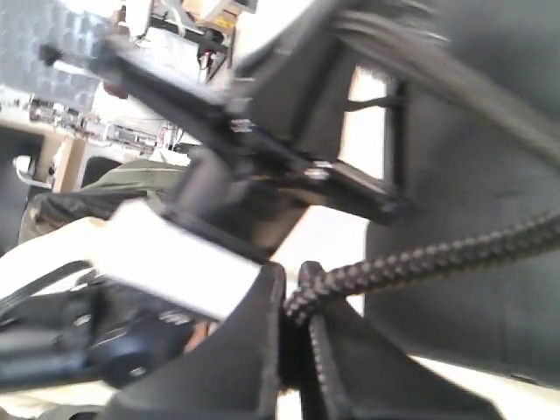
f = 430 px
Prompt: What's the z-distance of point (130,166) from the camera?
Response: Maybe 113.0 cm.

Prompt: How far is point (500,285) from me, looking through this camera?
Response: Point (500,285) sits about 20.1 cm away.

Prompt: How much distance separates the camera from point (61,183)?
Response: I'd estimate 297.6 cm.

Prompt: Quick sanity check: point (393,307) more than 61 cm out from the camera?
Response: No.

